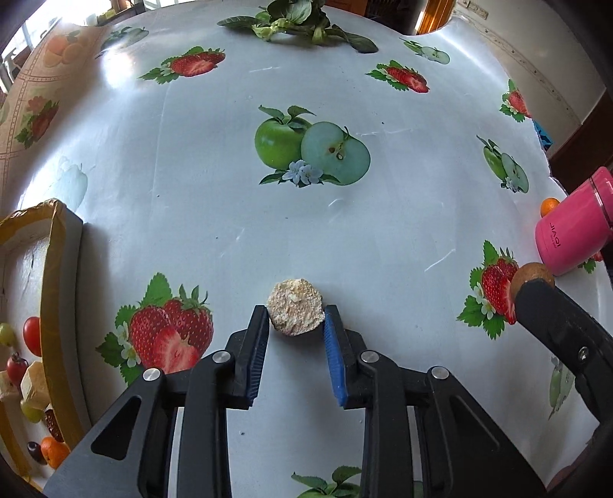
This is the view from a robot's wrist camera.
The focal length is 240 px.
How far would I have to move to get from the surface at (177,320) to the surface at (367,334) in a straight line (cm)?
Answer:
11.5
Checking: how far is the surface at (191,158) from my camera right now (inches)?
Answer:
6.3
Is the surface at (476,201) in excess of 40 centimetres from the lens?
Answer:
No.
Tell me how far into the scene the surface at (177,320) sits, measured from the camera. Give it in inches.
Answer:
5.1
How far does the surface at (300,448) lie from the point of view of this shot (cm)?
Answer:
10.2
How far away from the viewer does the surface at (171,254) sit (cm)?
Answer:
14.2
